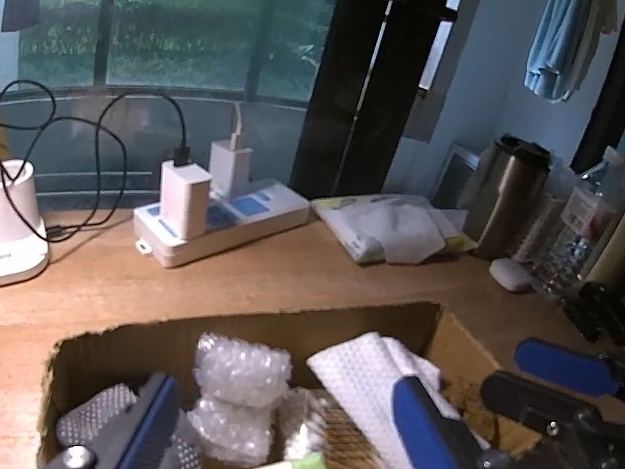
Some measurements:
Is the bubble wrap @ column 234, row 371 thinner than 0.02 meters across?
no

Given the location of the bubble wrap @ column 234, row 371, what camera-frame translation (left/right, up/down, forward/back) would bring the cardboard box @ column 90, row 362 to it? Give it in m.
right by 0.079 / down by 0.002 / forward by 0.004

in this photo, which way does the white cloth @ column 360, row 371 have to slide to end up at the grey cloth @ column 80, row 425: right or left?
left

